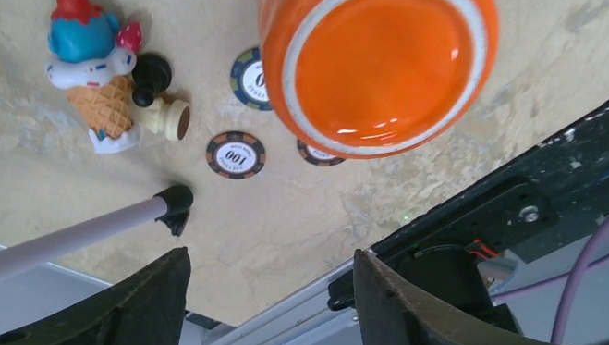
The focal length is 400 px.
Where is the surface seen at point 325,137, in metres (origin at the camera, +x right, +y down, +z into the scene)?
(0.008, -0.013, 0.154)

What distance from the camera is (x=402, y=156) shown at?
11.00 inches

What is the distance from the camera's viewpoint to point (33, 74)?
0.715ft

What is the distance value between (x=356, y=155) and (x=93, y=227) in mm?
149

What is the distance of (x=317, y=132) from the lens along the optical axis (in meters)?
0.152

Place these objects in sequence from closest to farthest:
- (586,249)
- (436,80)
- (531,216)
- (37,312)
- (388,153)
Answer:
(436,80) → (388,153) → (586,249) → (531,216) → (37,312)

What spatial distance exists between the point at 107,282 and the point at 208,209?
5.77 inches

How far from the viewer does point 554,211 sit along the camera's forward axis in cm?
31.8

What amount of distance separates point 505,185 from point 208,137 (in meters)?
0.222

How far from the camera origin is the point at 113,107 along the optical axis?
0.199m

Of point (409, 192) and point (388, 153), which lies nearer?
point (388, 153)

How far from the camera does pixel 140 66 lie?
0.211 m

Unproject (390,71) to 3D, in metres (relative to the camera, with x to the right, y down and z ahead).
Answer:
(0.030, -0.035, 0.140)

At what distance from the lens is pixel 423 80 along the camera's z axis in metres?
0.143

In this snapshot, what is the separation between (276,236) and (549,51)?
0.743ft

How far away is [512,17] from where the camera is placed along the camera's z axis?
0.218 meters

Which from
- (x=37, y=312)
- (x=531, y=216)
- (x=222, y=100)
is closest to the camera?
(x=222, y=100)

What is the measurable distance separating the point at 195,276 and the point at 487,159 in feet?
0.873

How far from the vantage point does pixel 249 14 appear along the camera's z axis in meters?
0.206

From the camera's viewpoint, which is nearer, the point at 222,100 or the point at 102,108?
the point at 102,108

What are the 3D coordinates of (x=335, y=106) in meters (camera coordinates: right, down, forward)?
(0.011, -0.024, 0.146)

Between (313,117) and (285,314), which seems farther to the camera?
(285,314)
